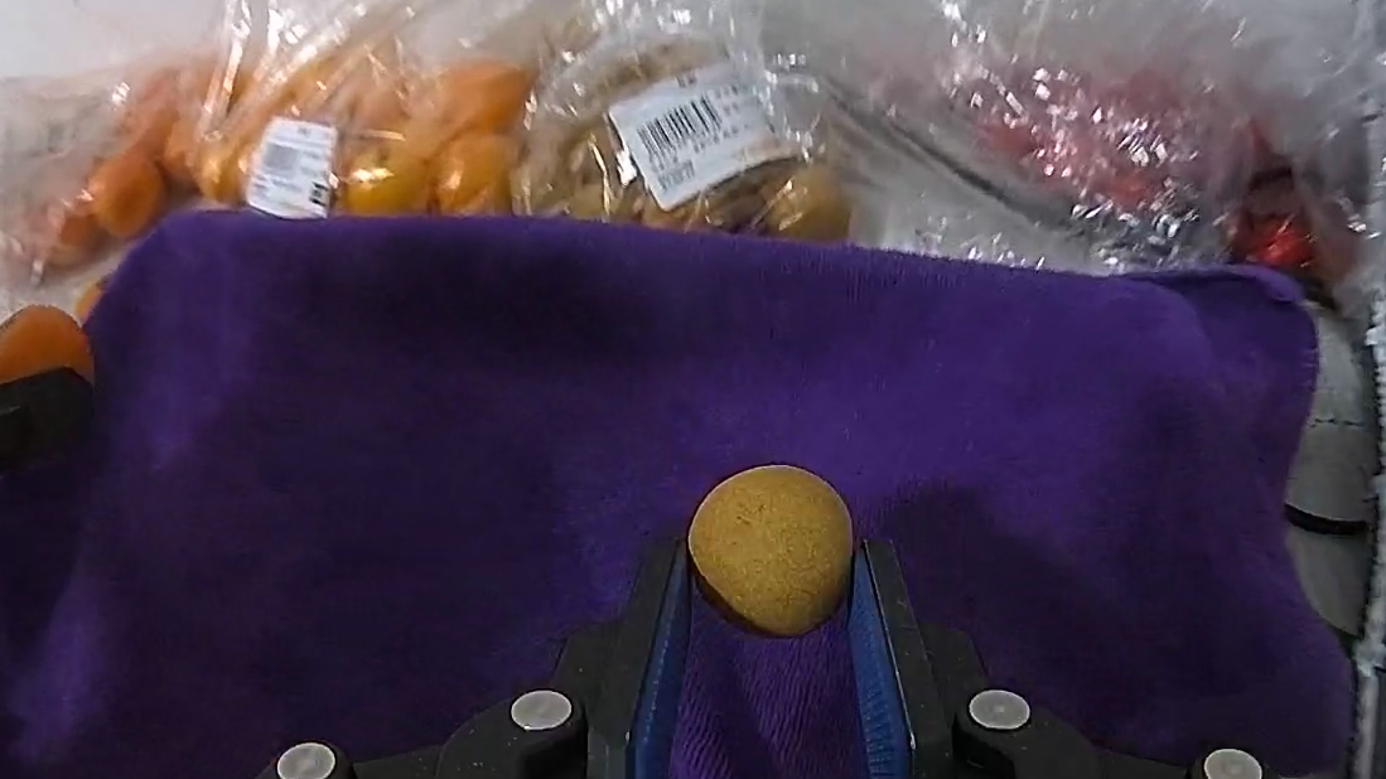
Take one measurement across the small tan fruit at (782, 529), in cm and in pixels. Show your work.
Real size ≈ 2.5 cm
Endpoints: (733, 619), (813, 475)
Size in pixels = √((813 - 733)² + (619 - 475)²) = 165 px
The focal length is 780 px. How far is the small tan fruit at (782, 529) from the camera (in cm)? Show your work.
Distance from the camera = focal length · real size / size in pixels = 780 · 2.5 / 165 = 11.8 cm
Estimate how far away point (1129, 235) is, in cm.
20.2
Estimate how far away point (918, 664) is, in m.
0.09
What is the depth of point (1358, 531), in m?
0.16
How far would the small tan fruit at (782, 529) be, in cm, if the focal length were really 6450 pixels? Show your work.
Distance from the camera = focal length · real size / size in pixels = 6450 · 2.5 / 165 = 97.7 cm
